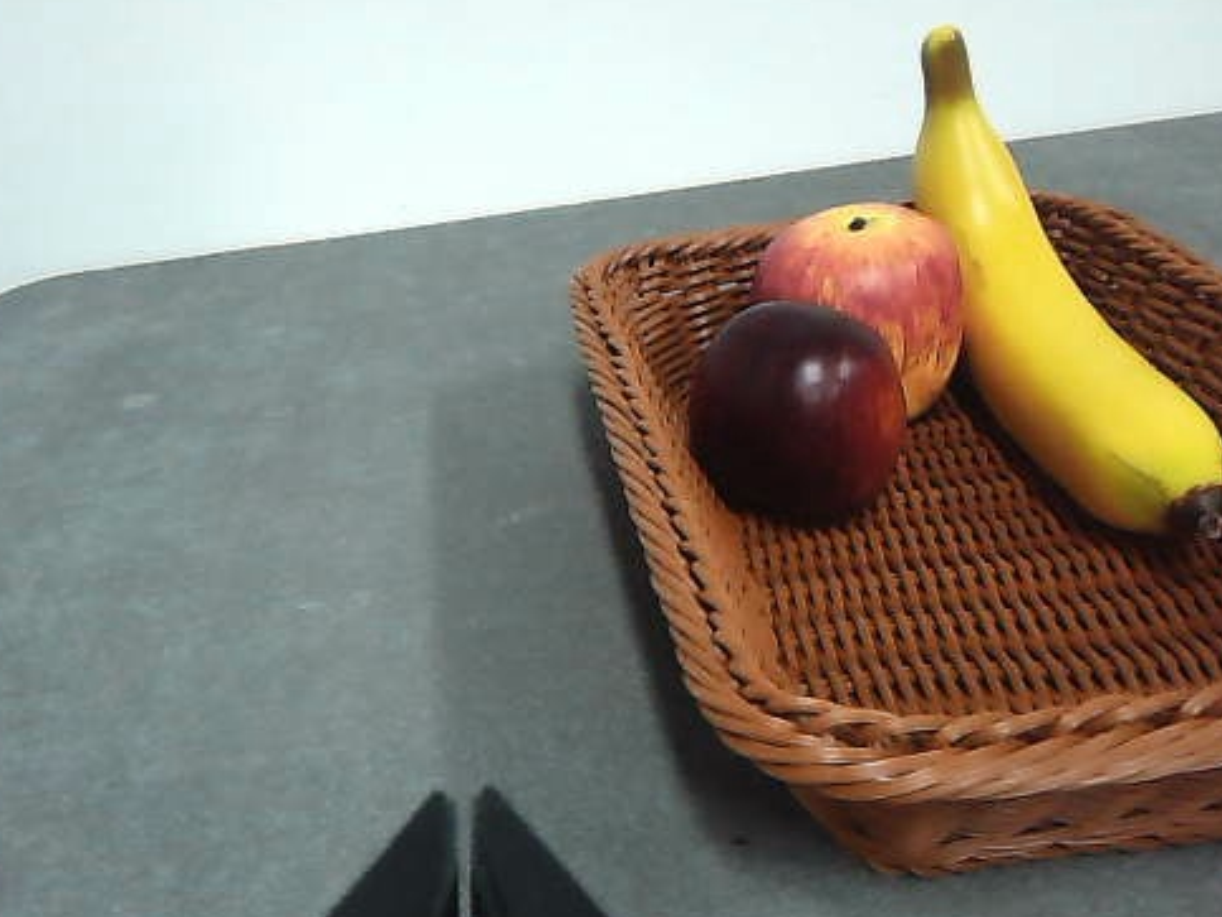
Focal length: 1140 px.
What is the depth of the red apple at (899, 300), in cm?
38.0
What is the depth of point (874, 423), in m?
0.332
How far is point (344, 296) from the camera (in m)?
0.632
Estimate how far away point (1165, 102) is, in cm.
70.7
